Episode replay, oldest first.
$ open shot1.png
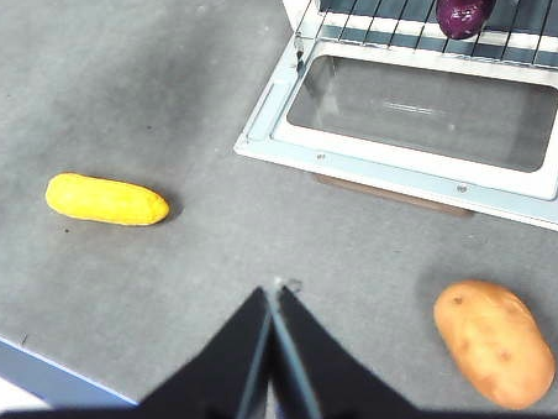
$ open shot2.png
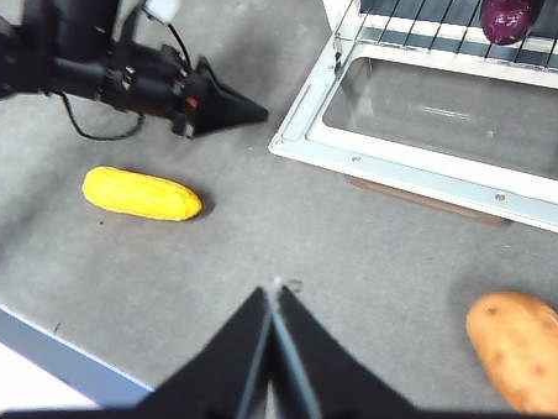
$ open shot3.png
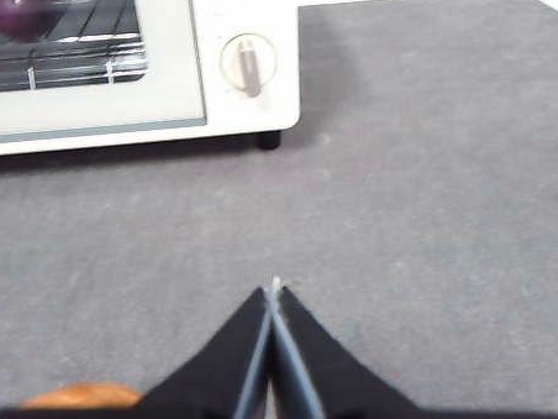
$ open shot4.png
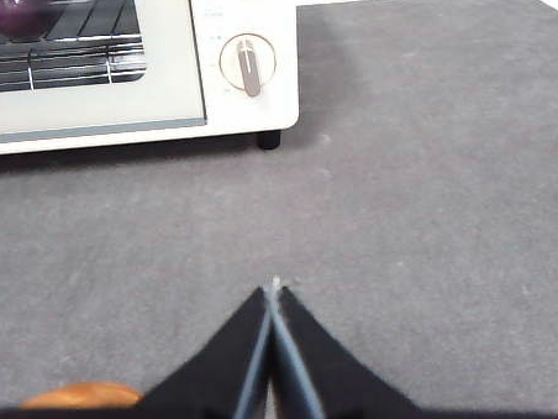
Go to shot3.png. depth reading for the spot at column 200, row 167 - 40.5 cm
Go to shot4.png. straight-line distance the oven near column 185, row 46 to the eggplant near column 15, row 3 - 10.1 cm
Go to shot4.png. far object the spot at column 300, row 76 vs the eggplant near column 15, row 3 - The spot at column 300, row 76
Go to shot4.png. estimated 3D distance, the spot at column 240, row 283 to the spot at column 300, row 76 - 29.2 cm
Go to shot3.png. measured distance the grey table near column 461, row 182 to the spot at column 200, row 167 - 18.3 cm
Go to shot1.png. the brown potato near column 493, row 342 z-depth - 37.6 cm
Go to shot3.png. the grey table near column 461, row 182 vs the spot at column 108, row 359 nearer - The spot at column 108, row 359
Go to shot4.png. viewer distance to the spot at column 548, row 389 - 24.9 cm
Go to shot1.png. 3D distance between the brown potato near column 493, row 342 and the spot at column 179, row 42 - 47.3 cm
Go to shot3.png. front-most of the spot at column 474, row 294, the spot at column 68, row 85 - The spot at column 474, row 294
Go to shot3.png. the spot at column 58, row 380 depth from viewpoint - 25.8 cm
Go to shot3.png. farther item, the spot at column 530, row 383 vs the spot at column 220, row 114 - The spot at column 220, row 114
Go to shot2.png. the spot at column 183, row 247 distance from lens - 54.2 cm
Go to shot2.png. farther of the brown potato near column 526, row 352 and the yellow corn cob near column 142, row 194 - The yellow corn cob
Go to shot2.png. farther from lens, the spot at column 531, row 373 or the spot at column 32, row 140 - The spot at column 32, row 140
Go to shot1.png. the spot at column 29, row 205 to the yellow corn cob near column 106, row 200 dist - 12.9 cm
